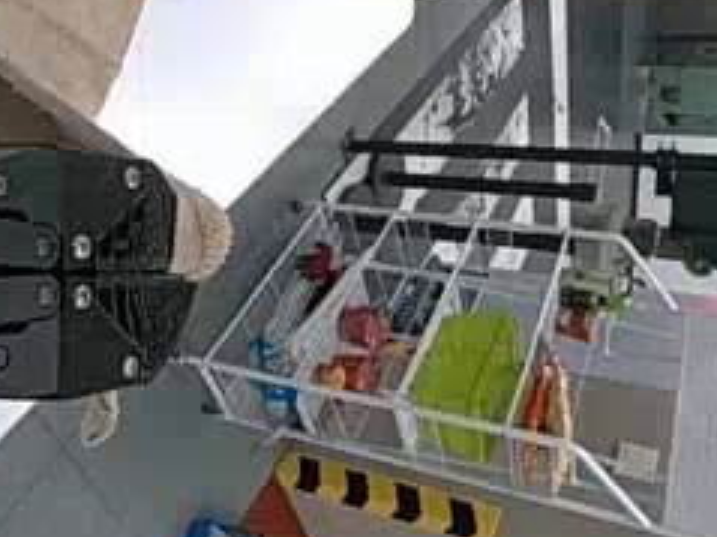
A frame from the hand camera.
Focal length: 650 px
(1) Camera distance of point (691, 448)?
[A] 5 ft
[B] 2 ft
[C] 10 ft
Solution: [A]
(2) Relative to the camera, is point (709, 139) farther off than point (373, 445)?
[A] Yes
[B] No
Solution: [A]
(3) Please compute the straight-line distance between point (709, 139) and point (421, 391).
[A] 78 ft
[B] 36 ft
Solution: [B]
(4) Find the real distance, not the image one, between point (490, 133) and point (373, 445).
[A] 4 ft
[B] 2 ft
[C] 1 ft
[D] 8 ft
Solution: [D]
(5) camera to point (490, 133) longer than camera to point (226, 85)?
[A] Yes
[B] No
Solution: [A]
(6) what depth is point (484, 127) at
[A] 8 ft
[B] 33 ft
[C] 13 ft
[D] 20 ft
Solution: [C]
